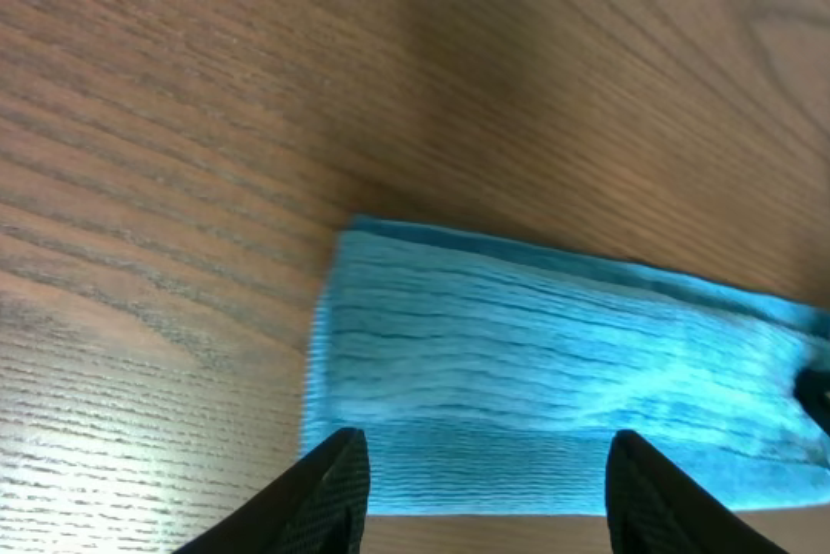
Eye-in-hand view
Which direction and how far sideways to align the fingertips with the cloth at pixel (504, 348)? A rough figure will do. Right: 0.01 m.
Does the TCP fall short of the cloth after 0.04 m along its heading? Yep.
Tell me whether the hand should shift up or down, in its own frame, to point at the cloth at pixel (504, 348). Down.
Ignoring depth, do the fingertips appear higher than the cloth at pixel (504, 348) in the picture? Nope.
